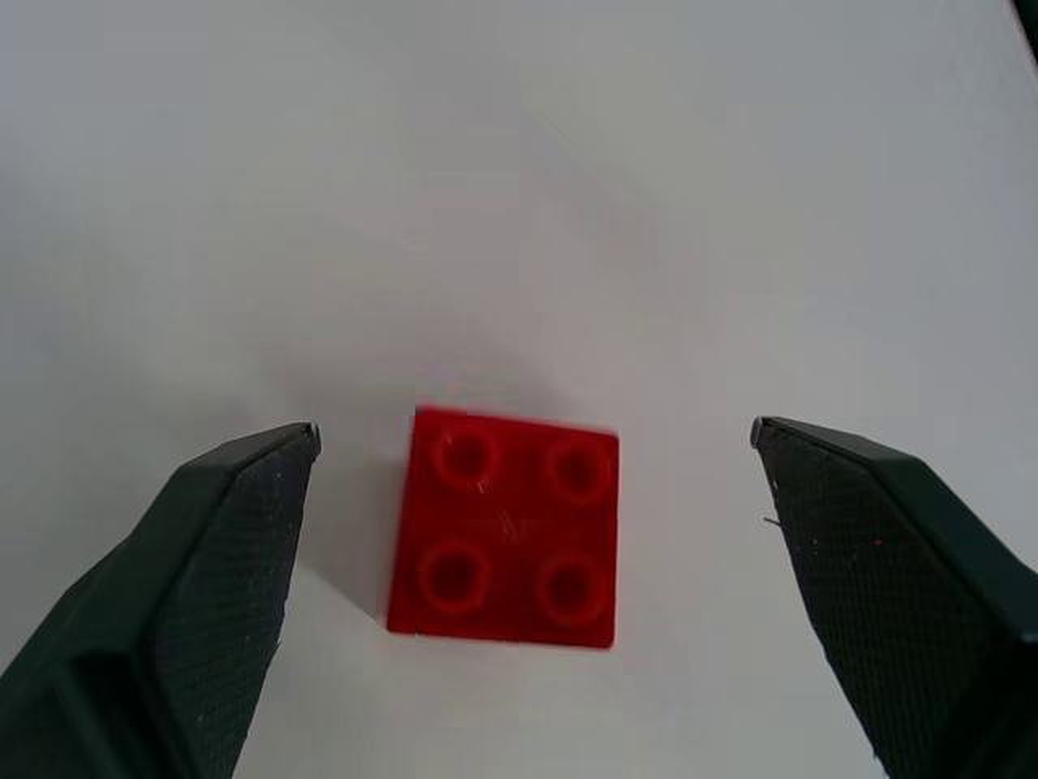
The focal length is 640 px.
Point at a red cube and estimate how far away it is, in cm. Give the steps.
Position in the image: (508, 525)
Edge pixels: (499, 640), (518, 419)
Span in the image = √((518 - 499)² + (640 - 419)²) = 222 px
Real span ≈ 3.3 cm
Depth = focal length · real span / span in the image = 640 · 3.3 / 222 = 9.5 cm
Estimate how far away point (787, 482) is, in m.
0.093
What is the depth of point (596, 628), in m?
0.093
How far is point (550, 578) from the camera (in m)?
0.093
